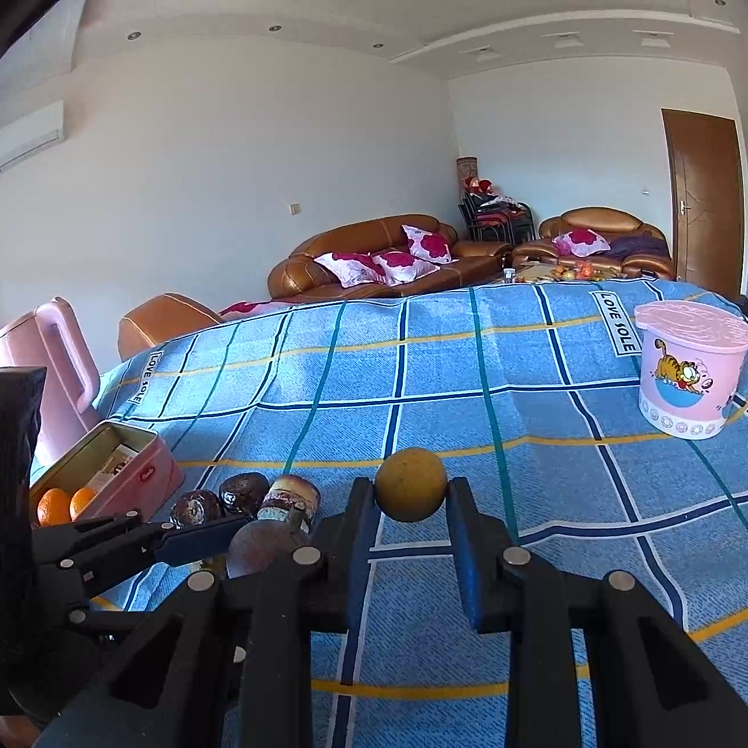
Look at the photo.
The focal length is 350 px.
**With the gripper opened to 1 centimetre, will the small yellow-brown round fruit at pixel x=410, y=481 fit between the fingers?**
no

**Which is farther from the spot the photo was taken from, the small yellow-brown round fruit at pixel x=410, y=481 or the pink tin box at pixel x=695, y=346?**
the pink tin box

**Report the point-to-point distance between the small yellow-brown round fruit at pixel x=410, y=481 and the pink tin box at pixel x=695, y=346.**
20.5 centimetres

